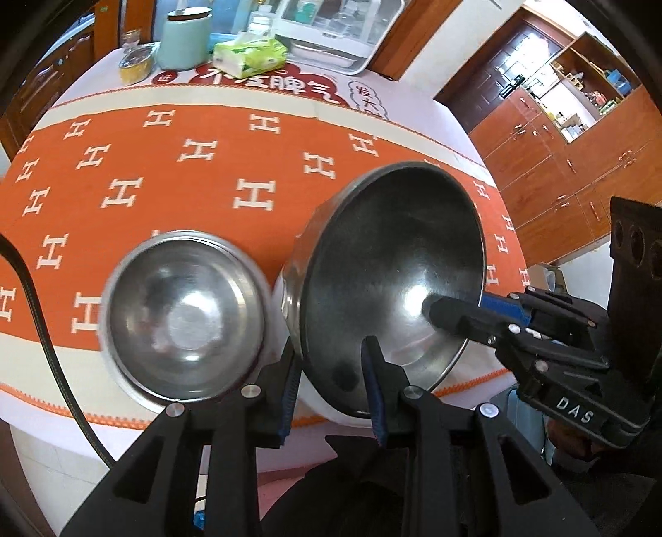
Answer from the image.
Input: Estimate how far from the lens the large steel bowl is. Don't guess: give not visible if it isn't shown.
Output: 5.6 inches
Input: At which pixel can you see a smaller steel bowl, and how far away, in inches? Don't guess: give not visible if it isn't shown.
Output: [186, 318], 7.4 inches
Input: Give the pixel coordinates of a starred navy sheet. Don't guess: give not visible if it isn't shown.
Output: not visible
